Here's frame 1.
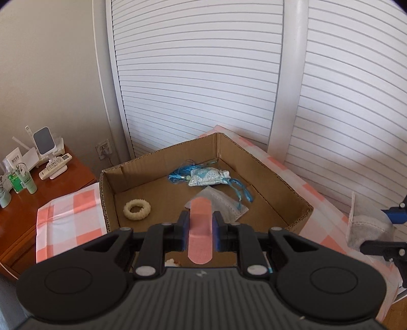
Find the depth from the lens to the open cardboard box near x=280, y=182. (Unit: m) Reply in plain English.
0.273 metres, roughly.
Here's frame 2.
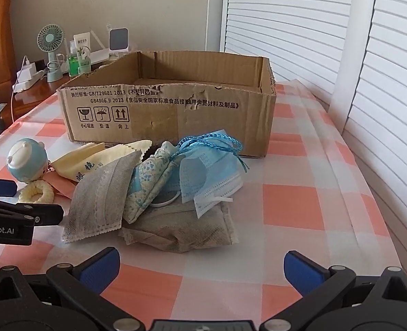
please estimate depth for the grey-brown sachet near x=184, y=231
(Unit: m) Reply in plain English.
0.180 metres, roughly.
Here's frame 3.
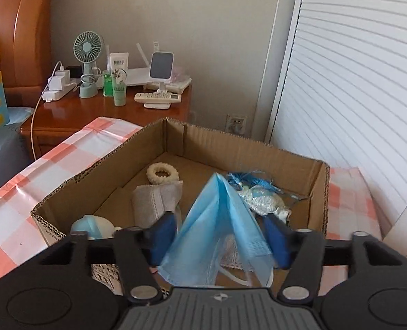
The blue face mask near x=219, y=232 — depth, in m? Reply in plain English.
About 0.125 metres from the camera.
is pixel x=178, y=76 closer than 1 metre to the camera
Yep.
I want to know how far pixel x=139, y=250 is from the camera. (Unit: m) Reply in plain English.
The depth is 0.083 metres.
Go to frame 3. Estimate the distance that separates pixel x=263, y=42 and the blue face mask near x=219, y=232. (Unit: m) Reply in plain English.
About 0.917 metres apart.
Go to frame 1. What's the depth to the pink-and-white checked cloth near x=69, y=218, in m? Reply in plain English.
Looks like 0.307 metres.
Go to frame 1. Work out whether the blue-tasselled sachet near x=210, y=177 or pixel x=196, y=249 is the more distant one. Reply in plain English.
The blue-tasselled sachet near x=210, y=177.
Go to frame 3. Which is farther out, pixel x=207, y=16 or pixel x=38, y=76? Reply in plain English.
pixel x=207, y=16
